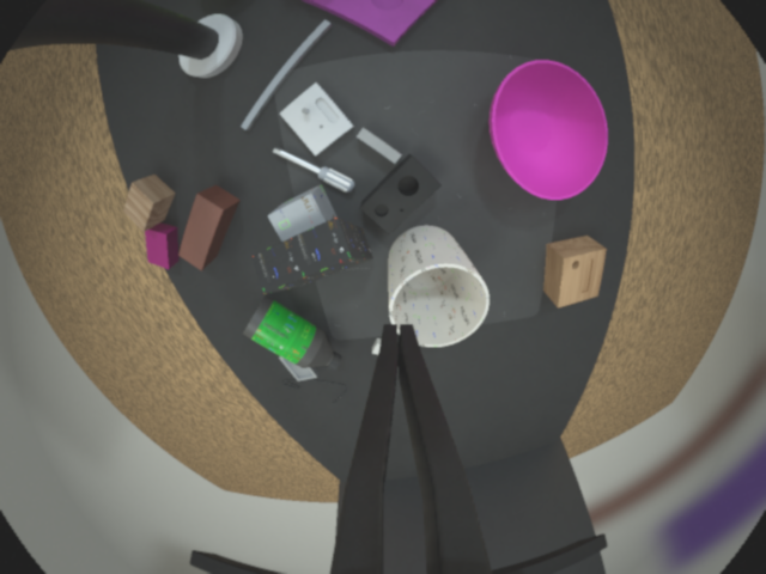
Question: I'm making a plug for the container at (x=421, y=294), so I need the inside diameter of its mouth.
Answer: ~10.0 cm

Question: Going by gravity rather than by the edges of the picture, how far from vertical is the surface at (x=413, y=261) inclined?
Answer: ~1°

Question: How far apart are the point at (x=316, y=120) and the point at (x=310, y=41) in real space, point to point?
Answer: ~10.5 cm

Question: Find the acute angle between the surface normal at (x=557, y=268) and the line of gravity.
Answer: ~89°

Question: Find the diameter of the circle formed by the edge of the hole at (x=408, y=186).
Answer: ~2.4 cm

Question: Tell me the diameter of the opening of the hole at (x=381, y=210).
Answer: ~1.5 cm

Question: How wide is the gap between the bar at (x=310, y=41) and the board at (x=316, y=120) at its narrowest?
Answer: ~2.9 cm

